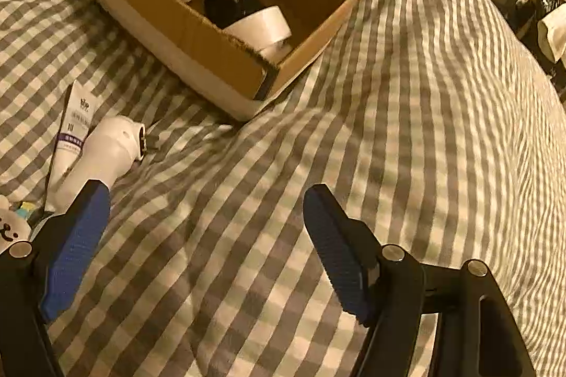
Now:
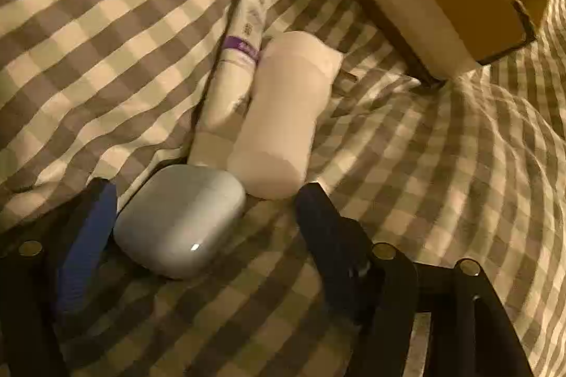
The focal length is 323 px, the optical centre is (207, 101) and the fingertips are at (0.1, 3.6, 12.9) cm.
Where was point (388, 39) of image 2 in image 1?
[195, 102]
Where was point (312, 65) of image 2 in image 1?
[111, 138]
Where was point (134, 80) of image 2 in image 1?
[4, 164]
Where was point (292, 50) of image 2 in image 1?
[100, 132]
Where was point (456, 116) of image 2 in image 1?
[227, 149]
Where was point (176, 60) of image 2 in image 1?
[24, 151]
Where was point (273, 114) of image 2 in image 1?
[82, 174]
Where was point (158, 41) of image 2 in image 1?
[13, 142]
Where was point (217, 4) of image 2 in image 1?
[51, 114]
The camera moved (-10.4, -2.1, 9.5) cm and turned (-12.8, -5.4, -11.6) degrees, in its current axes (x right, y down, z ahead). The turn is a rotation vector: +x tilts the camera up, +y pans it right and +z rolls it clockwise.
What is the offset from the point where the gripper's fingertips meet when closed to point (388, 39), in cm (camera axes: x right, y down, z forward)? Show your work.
Match in image 1: (195, 102)
Lens distortion: too large to triangulate
Depth by eye ≈ 20.1 cm
Right of the camera ≈ 12.9 cm
Down from the camera ≈ -4.4 cm
From the fingertips = (right, down, depth) - fingertips = (12.9, -4.4, 20.1) - (0.1, 3.6, 12.9) = (12.8, -8.0, 7.2) cm
Between the fingers? no
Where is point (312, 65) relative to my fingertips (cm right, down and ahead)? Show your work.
Match in image 1: (111, 138)
Lens distortion: small
Without the rotation = (111, 138) rotated by (12.8, 5.4, 11.6) degrees = (145, 49)
Disparity in x = 145 - 312 = -167 px
Pixels from centre = 145 - 207 = -62 px
Depth = (focal length × move right - pixels from centre × move ahead) / disparity = (323 × (-10.4) - (-62) × 9.5) / (-167) = (-3359.2 - (-589)) / (-167) = -2770.2 / (-167) = 16.6 cm
Right of the camera ≈ 5.6 cm
Down from the camera ≈ -1.9 cm
From the fingertips = (right, down, depth) - fingertips = (5.6, -1.9, 16.6) - (0.1, 3.6, 12.9) = (5.5, -5.5, 3.7) cm
Between the fingers? no
